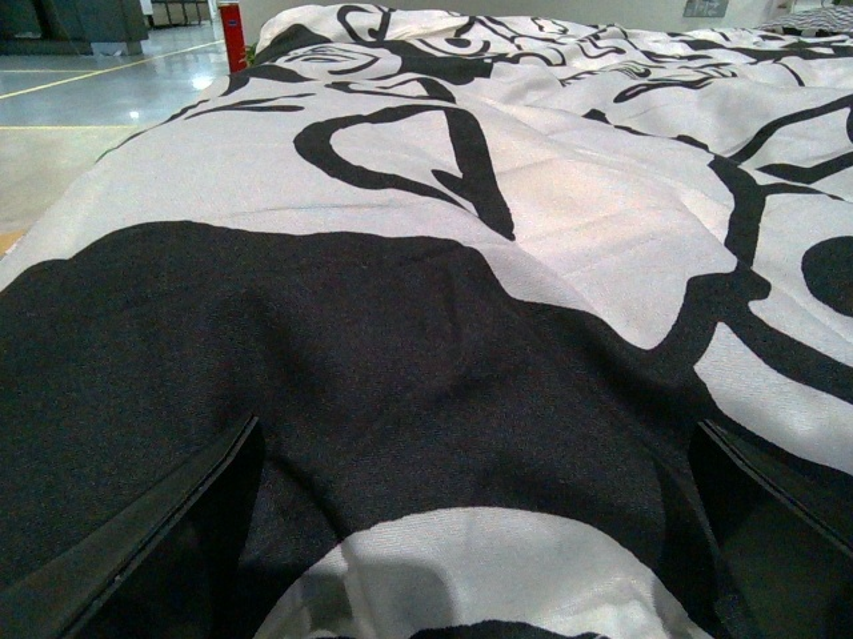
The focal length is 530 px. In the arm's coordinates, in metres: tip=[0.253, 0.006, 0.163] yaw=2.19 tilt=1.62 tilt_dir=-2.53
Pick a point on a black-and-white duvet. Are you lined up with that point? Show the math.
Black-and-white duvet: at (533, 200)
Spot straight below the gripper: (466, 506)
Gap right in the image ≈ 0.033 m
Gap up in the image ≈ 0.120 m
Image right, in the arm's axes = (cos(yaw), sin(yaw)) = (cos(2.19), sin(2.19)) = (-0.580, 0.814)
Image up, in the arm's axes = (-sin(yaw), cos(yaw)) = (-0.814, -0.580)
Move = gap right × image right + gap up × image up = 0.033 × (-0.580, 0.814) + 0.120 × (-0.814, -0.580) = (-0.117, -0.043) m
Target = tip + move = (0.253, 0.006) + (-0.117, -0.043) = (0.136, -0.037) m
Length of the move = √((-0.117)² + (-0.043)²) = 0.125 m
Lined up (within 0.02 m)? 0.125 ≥ 0.02, so no
